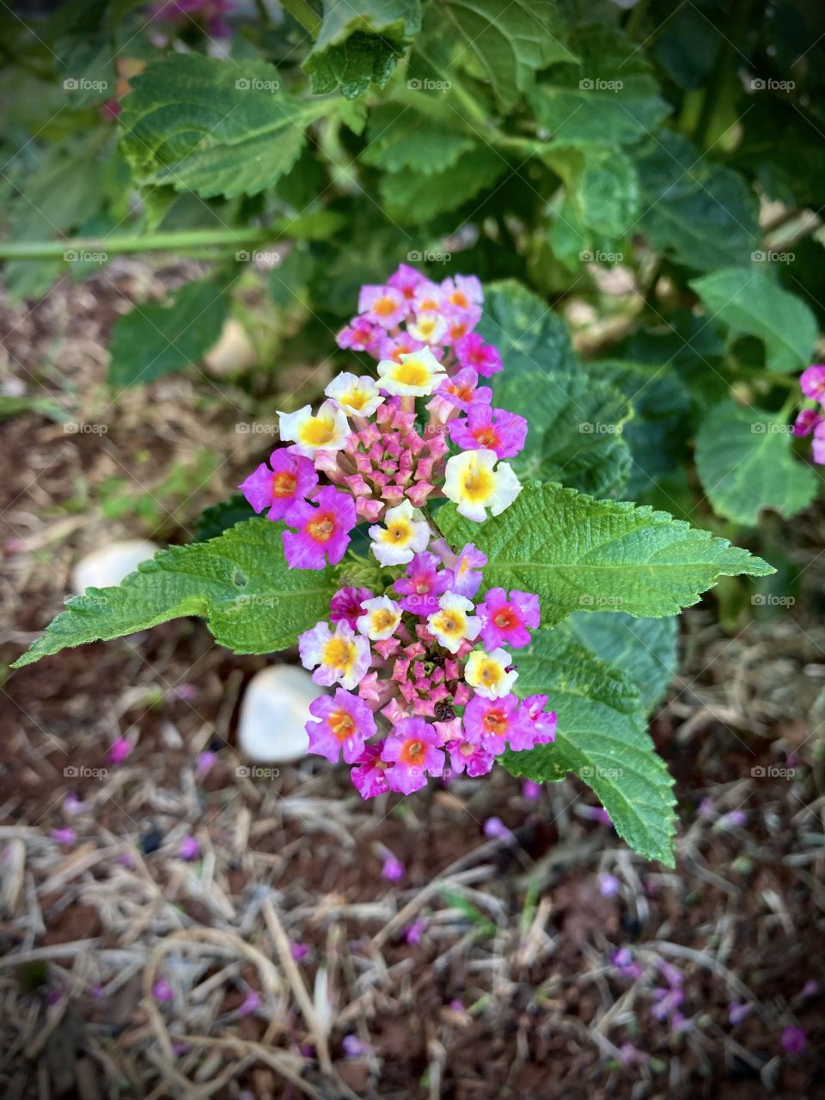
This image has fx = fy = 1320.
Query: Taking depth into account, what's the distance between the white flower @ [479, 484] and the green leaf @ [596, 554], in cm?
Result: 1.7
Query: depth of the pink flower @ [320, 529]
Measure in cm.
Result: 16.5
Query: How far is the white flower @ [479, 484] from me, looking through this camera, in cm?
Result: 16.6
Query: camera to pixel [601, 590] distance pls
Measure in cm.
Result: 16.5
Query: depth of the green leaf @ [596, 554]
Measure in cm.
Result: 16.6
